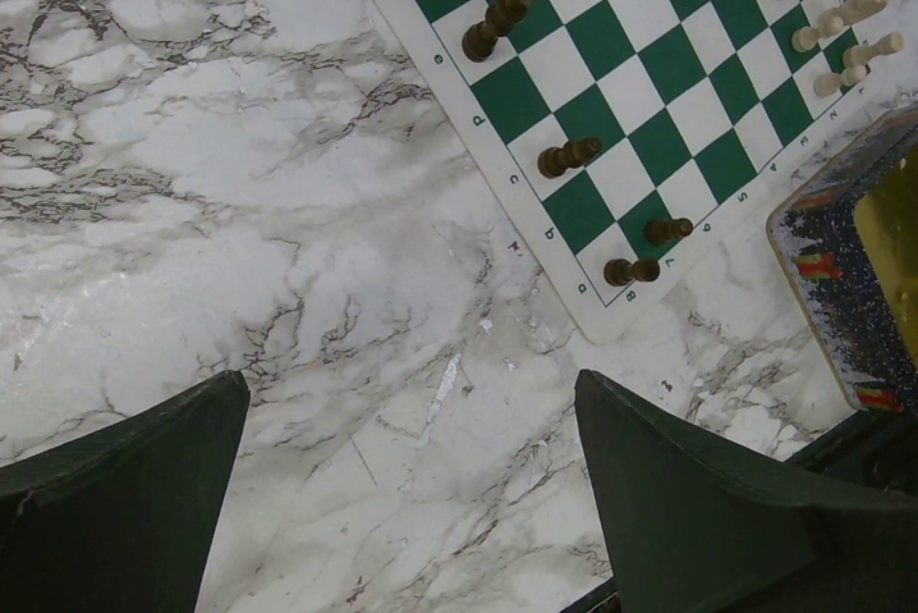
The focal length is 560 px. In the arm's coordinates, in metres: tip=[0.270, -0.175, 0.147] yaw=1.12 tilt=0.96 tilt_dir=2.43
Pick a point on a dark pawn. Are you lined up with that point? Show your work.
Dark pawn: pixel (560, 159)
Going straight down, the gripper lands at: (328, 361)
Error right in the picture ~ 0.120 m
Error up in the picture ~ 0.107 m
Picture right, in the arm's axes = (cos(yaw), sin(yaw)) = (cos(1.12), sin(1.12)) = (0.436, 0.900)
Picture up, in the arm's axes = (-sin(yaw), cos(yaw)) = (-0.900, 0.436)
Move = error right * picture right + error up * picture up = 0.120 * (0.436, 0.900) + 0.107 * (-0.900, 0.436) = (-0.044, 0.155) m
Goal = tip + move = (0.270, -0.175) + (-0.044, 0.155) = (0.226, -0.020) m
Length of the move = sqrt((-0.044)**2 + 0.155**2) = 0.161 m
Lined up (within 0.02 m)? 0.161 >= 0.02, so no
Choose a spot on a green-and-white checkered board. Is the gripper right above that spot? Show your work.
Green-and-white checkered board: pixel (673, 76)
Going straight down, the gripper lands at: (328, 361)
Error right in the picture ~ 0.212 m
Error up in the picture ~ 0.174 m
Picture right, in the arm's axes = (cos(yaw), sin(yaw)) = (cos(1.12), sin(1.12)) = (0.436, 0.900)
Picture up, in the arm's axes = (-sin(yaw), cos(yaw)) = (-0.900, 0.436)
Move = error right * picture right + error up * picture up = 0.212 * (0.436, 0.900) + 0.174 * (-0.900, 0.436) = (-0.064, 0.267) m
Goal = tip + move = (0.270, -0.175) + (-0.064, 0.267) = (0.206, 0.092) m
Length of the move = sqrt((-0.064)**2 + 0.267**2) = 0.275 m
Lined up (within 0.02 m)? 0.275 >= 0.02, so no
